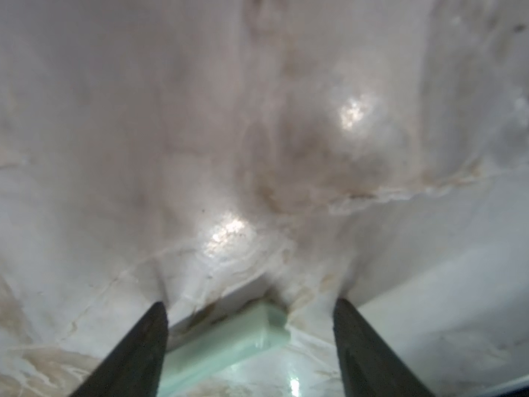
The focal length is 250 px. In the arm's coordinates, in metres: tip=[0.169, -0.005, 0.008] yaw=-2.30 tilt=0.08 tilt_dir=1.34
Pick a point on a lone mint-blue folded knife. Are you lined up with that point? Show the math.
Lone mint-blue folded knife: at (228, 344)
Where the gripper would land: (253, 315)
Error right in the image ≈ -0.010 m
Error up in the image ≈ -0.010 m
Image right, in the arm's axes = (cos(yaw), sin(yaw)) = (cos(-2.30), sin(-2.30)) = (-0.666, -0.746)
Image up, in the arm's axes = (-sin(yaw), cos(yaw)) = (0.746, -0.666)
Move = error right × image right + error up × image up = -0.010 × (-0.666, -0.746) + (-0.010) × (0.746, -0.666) = (-0.001, 0.014) m
New position = tip + move = (0.169, -0.005) + (-0.001, 0.014) = (0.168, 0.009) m
Distance to move = √((-0.001)² + 0.014²) = 0.014 m
Lined up (within 0.02 m)? 0.014 < 0.02, so yes
